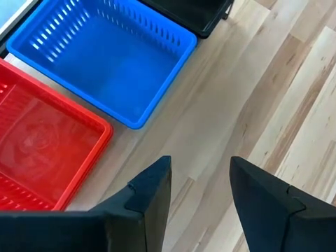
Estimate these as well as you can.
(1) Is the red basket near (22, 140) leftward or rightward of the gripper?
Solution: Left
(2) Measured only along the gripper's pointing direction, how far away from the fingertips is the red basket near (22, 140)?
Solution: 0.157 m
